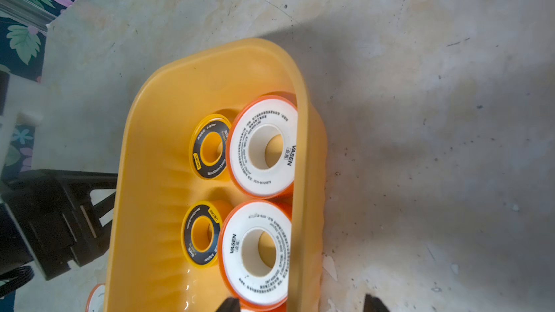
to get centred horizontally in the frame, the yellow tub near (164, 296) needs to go right.
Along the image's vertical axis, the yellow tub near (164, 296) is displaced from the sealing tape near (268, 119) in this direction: down.
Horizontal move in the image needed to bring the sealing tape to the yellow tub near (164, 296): left.
